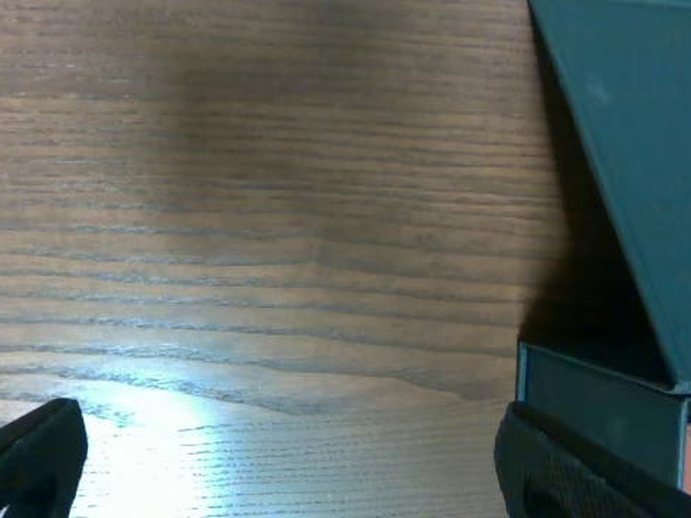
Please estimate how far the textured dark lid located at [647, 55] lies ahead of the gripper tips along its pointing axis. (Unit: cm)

16.0

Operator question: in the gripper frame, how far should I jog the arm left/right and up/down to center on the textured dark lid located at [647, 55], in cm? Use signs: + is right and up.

[16.4, 6.3]

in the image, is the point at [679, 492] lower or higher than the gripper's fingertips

lower

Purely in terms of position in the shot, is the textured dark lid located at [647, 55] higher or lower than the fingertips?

higher

